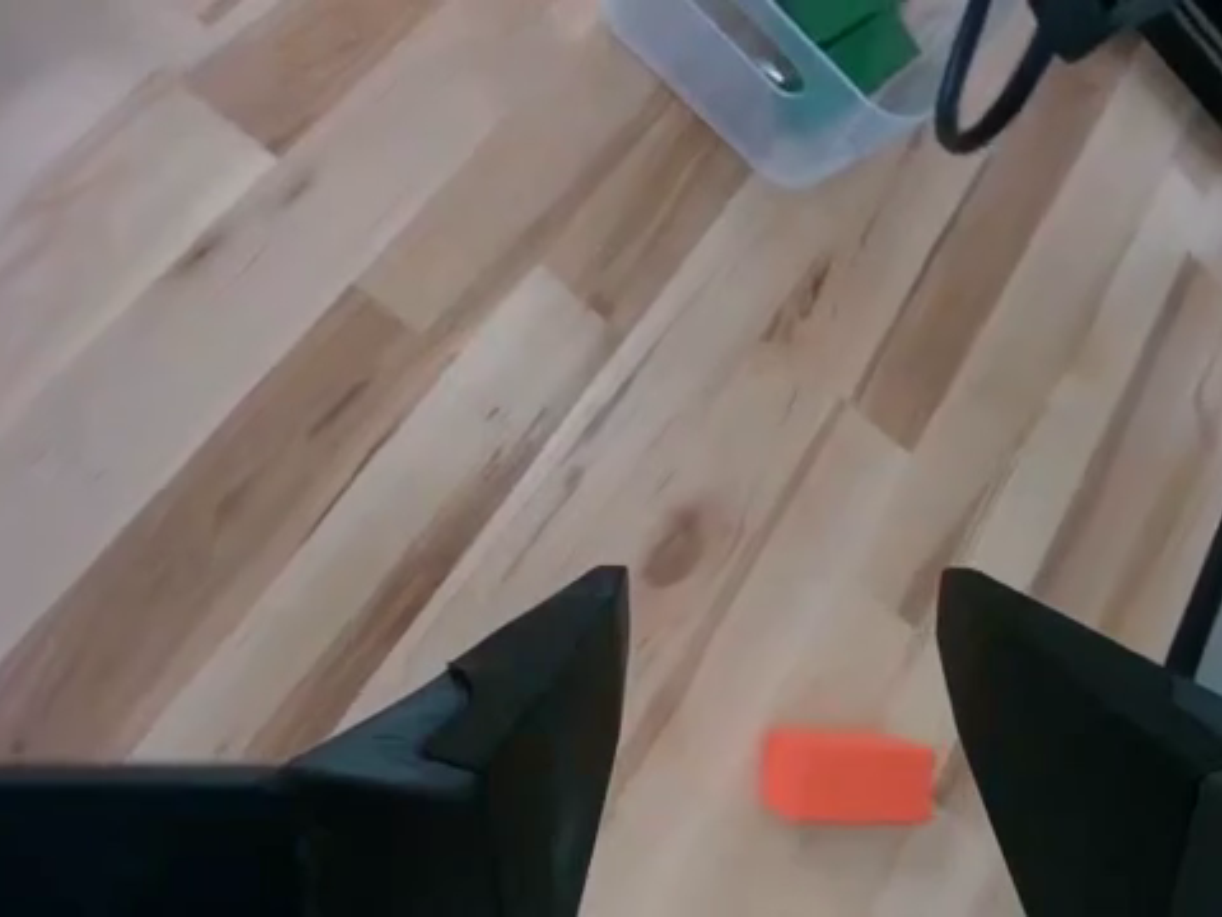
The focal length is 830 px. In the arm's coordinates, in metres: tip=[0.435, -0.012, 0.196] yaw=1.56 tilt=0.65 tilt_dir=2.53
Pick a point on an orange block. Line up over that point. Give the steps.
Orange block: pixel (846, 778)
Spot straight below the gripper: (529, 608)
Offset right in the picture ≈ 0.117 m
Offset up in the picture ≈ -0.064 m
Picture right, in the arm's axes = (cos(yaw), sin(yaw)) = (cos(1.56), sin(1.56)) = (0.011, 1.000)
Picture up, in the arm's axes = (-sin(yaw), cos(yaw)) = (-1.000, 0.011)
Move = offset right × picture right + offset up × picture up = 0.117 × (0.011, 1.000) + (-0.064) × (-1.000, 0.011) = (0.065, 0.116) m
Goal = tip + move = (0.435, -0.012) + (0.065, 0.116) = (0.500, 0.104) m
Distance to move = √(0.065² + 0.116²) = 0.133 m
Lined up before the move (within 0.02 m)? 0.133 ≥ 0.02, so no
